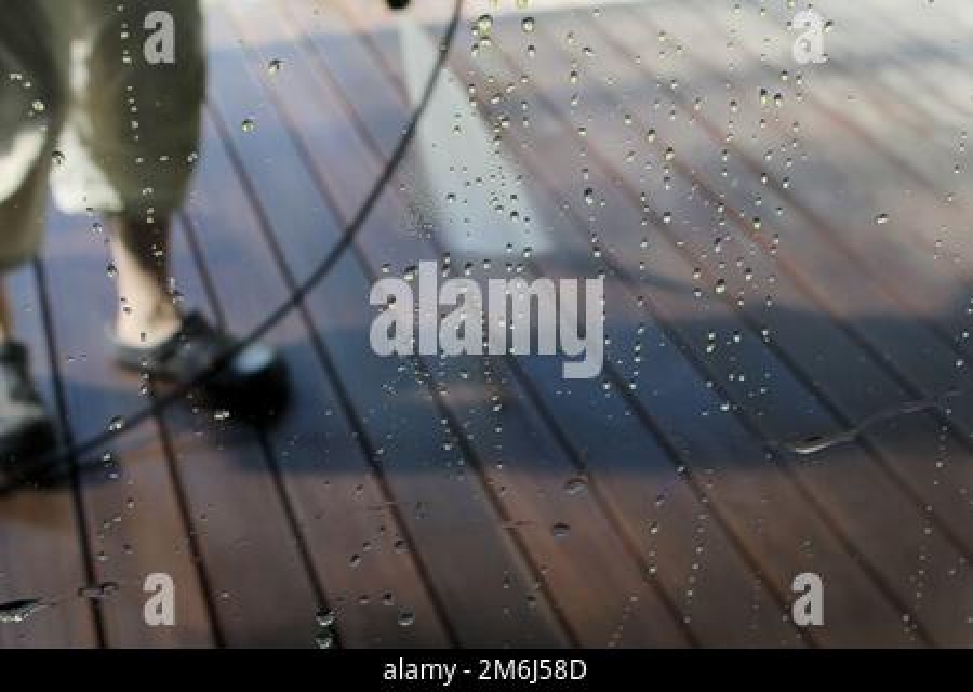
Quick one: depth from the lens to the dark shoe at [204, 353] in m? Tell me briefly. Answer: About 2.92 m.
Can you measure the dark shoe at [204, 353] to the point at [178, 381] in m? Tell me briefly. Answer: About 0.06 m.
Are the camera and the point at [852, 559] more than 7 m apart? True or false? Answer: false
